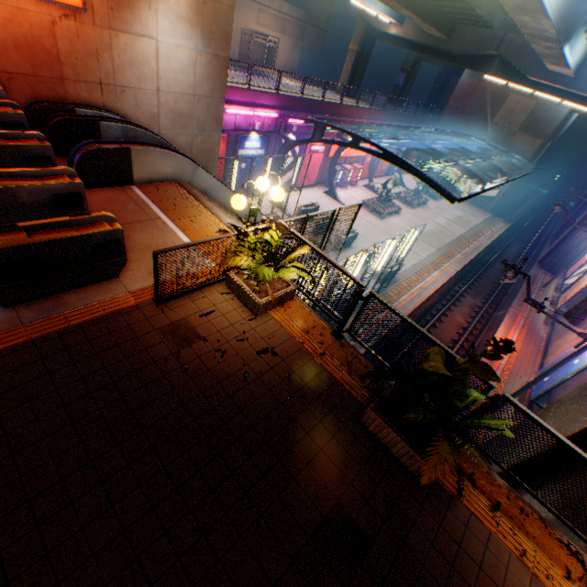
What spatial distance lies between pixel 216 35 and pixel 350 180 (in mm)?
22469

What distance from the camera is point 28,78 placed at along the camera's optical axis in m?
8.59

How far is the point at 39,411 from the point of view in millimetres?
3680

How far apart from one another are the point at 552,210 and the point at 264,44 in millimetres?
38432

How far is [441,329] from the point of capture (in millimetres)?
19688

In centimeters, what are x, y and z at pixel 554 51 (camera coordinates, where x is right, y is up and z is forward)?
(1600, 1482, 1800)

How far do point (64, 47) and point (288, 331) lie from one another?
10.9m

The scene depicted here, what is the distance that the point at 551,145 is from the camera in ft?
138

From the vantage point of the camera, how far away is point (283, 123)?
20359 millimetres

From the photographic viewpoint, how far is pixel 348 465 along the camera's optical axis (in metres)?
4.21

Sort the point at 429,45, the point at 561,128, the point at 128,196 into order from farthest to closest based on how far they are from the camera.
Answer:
the point at 561,128
the point at 429,45
the point at 128,196

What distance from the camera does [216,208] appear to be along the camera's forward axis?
8.98 meters

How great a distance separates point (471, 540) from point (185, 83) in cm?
1533

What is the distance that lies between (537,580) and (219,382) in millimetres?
4959

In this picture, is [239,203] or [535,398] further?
[535,398]

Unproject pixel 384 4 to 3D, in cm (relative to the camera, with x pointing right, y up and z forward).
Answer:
(693, 2198, 2230)

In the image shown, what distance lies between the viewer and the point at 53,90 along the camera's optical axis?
9094 mm

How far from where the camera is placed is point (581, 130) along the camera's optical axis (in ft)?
211

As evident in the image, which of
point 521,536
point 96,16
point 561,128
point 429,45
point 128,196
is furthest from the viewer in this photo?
point 561,128

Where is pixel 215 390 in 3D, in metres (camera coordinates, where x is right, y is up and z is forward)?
(-1.20, -1.48, 4.49)

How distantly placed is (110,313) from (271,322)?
9.26 feet

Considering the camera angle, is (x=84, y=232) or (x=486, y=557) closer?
(x=486, y=557)

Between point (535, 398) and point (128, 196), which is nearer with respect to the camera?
point (128, 196)
